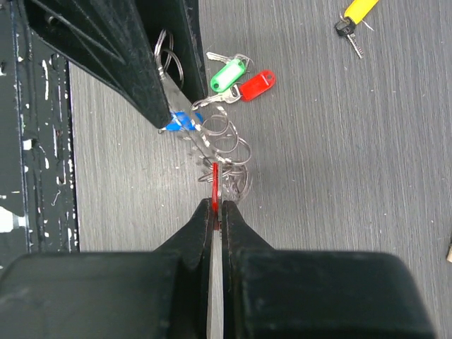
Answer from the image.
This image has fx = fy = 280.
Sweeping your eyes across from the right edge, would the yellow key seen at x=360, y=12 be seen after or before the midpoint? before
A vertical partition drawn in the image halfway between the red key seen at x=259, y=84 and the yellow key seen at x=360, y=12 splits the picture in two. Which part holds the yellow key seen at x=360, y=12: right or left? right
